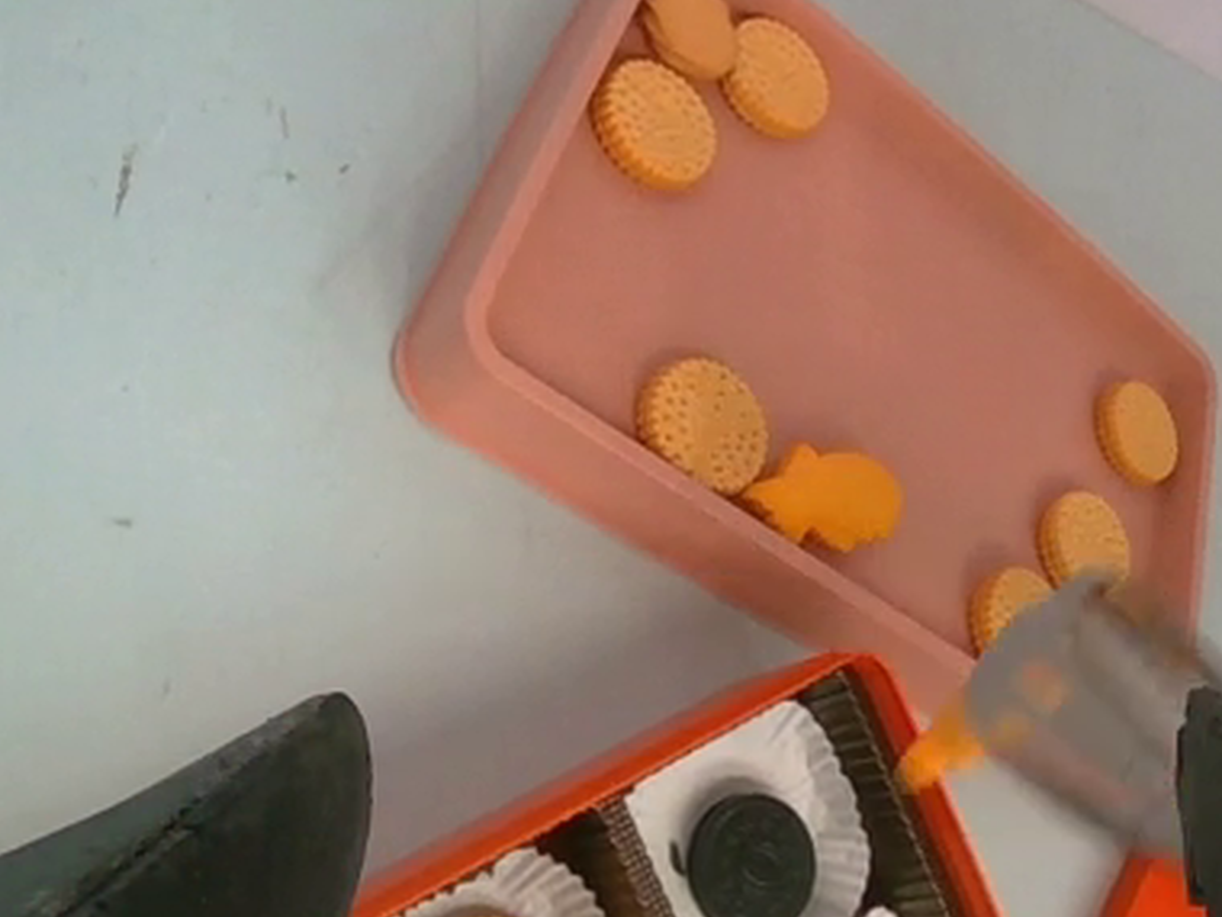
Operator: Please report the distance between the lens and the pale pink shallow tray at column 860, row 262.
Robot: 550 mm
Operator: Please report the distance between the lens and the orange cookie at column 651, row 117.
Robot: 482 mm
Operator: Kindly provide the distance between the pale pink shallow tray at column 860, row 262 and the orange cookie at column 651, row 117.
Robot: 109 mm
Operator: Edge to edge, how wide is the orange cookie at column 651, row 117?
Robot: 47 mm
